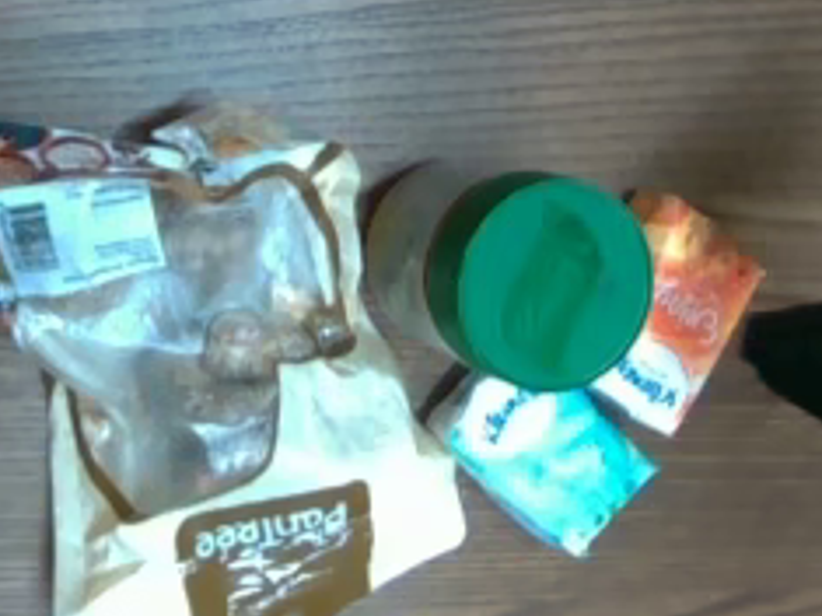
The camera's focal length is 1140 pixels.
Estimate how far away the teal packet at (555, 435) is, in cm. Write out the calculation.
True size ≈ 4.9 cm
Opposite edges: (494, 497), (590, 401)
Size in the image = √((590 − 494)² + (497 − 401)²) = 136 px
Depth = focal length × true size / size in the image = 1140 × 4.9 / 136 = 41.1 cm
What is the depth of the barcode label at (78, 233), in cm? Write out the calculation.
True size ≈ 4.8 cm
Opposite edges: (0, 247), (155, 221)
Size in the image = √((155 − 0)² + (247 − 221)²) = 157 px
Depth = focal length × true size / size in the image = 1140 × 4.8 / 157 = 34.9 cm
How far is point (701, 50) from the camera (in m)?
0.442
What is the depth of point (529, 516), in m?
0.411
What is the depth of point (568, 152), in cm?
43.2
